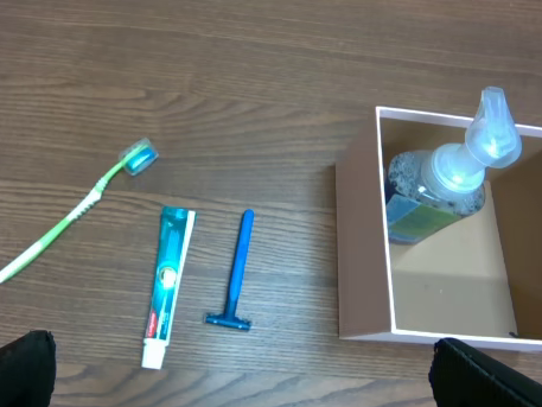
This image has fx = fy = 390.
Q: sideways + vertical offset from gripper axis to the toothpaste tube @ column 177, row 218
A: 6.5cm left / 9.4cm down
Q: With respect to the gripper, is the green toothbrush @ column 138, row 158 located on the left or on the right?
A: left
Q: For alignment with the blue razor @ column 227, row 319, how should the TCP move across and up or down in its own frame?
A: 1.6cm left / 16.0cm down
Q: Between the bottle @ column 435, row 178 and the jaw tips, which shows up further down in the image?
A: the jaw tips
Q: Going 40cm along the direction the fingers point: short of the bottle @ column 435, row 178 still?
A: nope
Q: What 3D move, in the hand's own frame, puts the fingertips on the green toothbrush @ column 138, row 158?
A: 10.6cm left / 4.5cm down / 29.6cm forward
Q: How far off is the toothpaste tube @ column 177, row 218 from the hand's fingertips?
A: 28.3cm
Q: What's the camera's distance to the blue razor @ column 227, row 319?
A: 33.9cm
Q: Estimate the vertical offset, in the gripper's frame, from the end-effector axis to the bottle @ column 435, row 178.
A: 3.1cm down
